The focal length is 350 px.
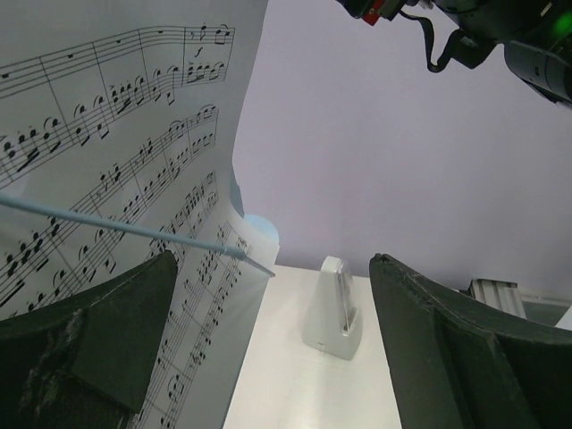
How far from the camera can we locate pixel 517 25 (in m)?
0.196

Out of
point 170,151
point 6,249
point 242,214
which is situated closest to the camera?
point 6,249

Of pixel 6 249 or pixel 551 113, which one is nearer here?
pixel 6 249

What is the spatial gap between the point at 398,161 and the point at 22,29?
644 millimetres

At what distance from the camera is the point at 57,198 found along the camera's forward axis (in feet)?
0.366

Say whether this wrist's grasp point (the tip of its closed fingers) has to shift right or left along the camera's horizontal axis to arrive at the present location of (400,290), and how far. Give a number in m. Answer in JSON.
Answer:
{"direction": "right", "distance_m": 0.042}

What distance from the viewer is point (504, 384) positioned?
0.059 meters

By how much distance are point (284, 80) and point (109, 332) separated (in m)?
0.610

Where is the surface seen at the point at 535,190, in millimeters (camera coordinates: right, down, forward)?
(456, -52, 637)

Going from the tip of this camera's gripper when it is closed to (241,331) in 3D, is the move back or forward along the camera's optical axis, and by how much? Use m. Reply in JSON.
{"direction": "forward", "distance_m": 0.068}

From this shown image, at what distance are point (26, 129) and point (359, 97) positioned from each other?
588mm

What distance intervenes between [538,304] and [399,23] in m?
0.629

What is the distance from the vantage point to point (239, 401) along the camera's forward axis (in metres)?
0.615

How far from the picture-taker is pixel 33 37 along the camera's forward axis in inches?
3.88

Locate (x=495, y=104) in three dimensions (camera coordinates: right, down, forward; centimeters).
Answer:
(34.2, -18.9, 57.1)

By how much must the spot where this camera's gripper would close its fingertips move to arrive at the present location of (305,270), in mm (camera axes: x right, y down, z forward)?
(48, 108, 711)

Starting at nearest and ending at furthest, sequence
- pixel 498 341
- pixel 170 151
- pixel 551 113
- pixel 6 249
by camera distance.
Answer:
pixel 498 341, pixel 6 249, pixel 170 151, pixel 551 113

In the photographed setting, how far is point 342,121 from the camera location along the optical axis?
0.651 m

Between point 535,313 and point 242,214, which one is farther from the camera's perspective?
point 535,313

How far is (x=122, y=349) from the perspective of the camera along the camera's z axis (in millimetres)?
102

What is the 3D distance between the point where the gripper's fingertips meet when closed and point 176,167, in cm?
7.5

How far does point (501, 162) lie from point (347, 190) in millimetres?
287

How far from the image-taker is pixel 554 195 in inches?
24.98

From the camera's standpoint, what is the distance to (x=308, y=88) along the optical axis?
2.070ft

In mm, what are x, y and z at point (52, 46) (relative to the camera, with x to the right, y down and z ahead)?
(-71, -52, 104)

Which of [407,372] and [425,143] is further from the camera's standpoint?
[425,143]

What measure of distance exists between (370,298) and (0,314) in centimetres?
74.5
